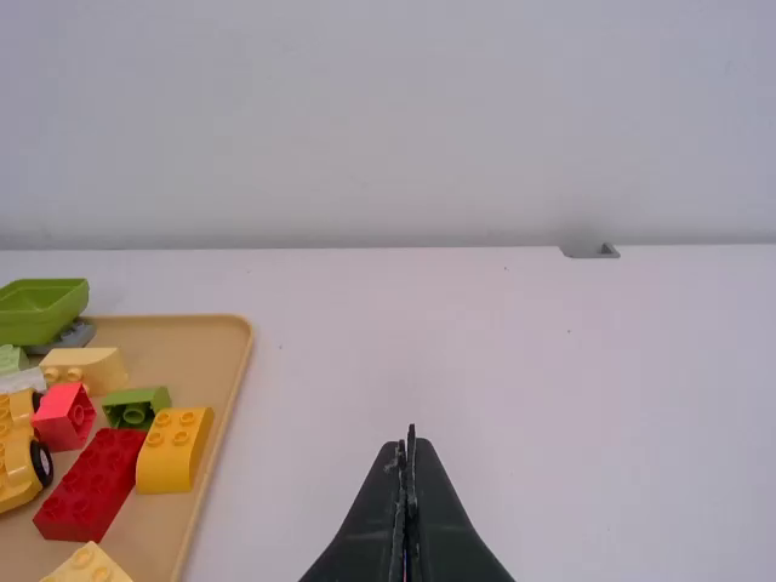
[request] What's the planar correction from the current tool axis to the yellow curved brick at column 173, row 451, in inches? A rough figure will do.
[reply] left by 5 in and down by 6 in
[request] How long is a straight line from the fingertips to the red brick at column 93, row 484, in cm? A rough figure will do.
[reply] about 26 cm
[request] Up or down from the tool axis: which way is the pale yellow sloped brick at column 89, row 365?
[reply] down
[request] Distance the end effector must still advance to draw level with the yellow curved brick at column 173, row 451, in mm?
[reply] about 146 mm
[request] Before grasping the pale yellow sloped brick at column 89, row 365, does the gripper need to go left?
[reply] yes
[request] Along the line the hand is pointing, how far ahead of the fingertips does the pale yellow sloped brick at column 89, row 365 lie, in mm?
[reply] about 216 mm
